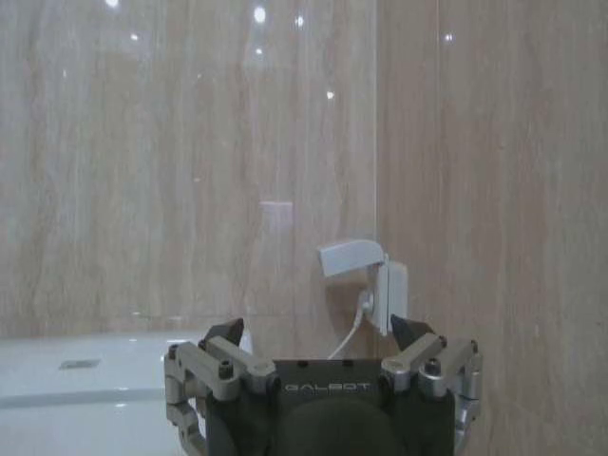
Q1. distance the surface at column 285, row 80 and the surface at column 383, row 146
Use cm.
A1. 22.9 cm.

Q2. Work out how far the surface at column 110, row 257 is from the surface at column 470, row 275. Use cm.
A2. 58.8 cm.

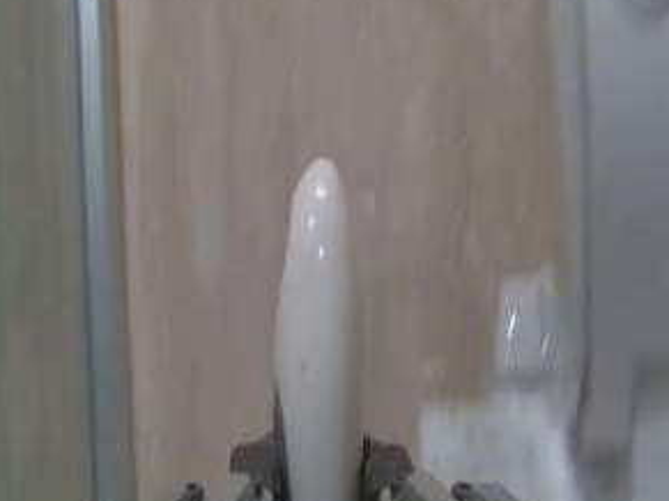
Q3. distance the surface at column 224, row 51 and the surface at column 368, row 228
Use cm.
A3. 20.4 cm.

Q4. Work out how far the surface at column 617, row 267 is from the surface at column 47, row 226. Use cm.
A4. 53.1 cm.

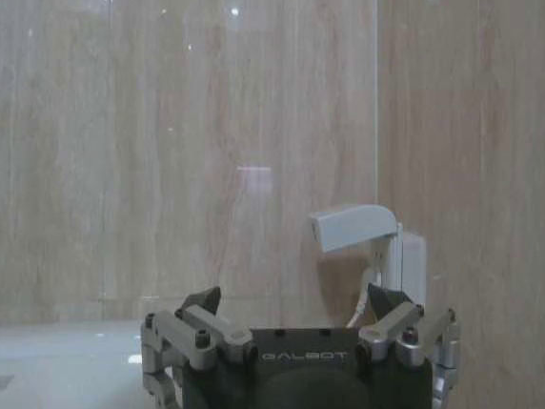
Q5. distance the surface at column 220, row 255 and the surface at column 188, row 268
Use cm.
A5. 5.0 cm.

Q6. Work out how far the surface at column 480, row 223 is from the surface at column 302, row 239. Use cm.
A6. 24.4 cm.

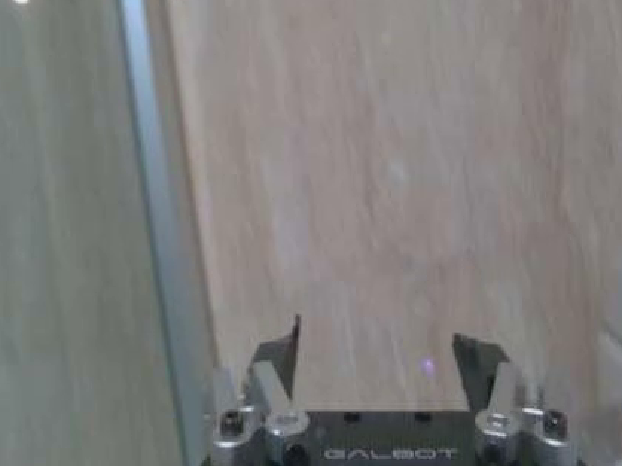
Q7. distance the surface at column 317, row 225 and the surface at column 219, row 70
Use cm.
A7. 15.4 cm.

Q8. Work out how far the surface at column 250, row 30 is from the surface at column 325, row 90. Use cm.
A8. 9.0 cm.

